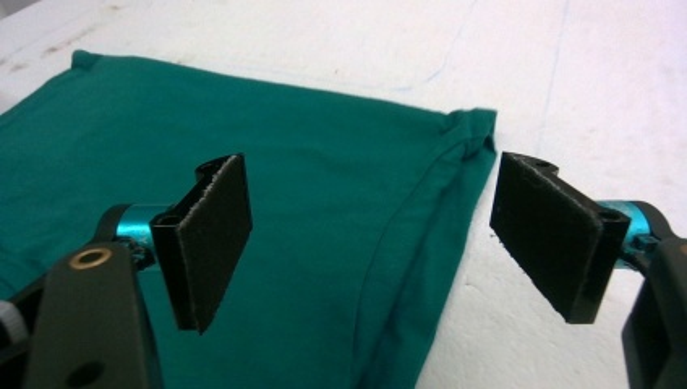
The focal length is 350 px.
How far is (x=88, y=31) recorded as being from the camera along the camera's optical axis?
403 millimetres

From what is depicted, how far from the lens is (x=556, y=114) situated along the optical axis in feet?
0.69

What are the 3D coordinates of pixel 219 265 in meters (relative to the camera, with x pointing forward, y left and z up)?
(0.088, 0.031, -0.018)

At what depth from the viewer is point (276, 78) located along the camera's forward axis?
279 millimetres

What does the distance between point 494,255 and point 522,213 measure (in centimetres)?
7.1

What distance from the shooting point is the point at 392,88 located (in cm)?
24.8

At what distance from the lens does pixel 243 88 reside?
0.27 metres

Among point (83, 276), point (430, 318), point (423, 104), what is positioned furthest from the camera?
point (423, 104)

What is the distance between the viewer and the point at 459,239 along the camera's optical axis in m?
0.16

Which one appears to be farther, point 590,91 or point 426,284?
point 590,91

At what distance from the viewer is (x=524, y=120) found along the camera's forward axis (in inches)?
8.24

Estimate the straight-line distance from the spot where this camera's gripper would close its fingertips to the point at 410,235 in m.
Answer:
0.06

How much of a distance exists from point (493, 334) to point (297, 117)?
16.9cm

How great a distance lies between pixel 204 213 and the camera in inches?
3.22

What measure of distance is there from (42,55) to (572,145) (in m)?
0.50

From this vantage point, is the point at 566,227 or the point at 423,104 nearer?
the point at 566,227

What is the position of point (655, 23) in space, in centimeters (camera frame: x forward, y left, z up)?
(25.2, -22.4, 12.2)

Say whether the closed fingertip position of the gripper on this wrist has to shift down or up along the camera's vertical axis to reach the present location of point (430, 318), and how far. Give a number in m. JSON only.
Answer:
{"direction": "down", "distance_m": 0.045}

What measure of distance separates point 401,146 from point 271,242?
0.09m

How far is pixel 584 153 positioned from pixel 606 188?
2.5cm

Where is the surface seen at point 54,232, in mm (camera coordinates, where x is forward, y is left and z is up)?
(200, 165, -22)

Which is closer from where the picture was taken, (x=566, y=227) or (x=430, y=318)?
(x=566, y=227)

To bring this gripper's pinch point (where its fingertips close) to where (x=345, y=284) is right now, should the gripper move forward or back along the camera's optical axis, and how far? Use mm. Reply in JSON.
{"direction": "forward", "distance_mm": 44}

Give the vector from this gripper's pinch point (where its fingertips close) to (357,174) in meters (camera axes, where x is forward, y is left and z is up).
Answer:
(0.083, 0.001, 0.017)

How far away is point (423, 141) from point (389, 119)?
3.2cm

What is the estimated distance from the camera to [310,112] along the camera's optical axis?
0.24 meters

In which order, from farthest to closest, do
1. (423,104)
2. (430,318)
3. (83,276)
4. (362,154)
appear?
(423,104) > (362,154) > (430,318) > (83,276)
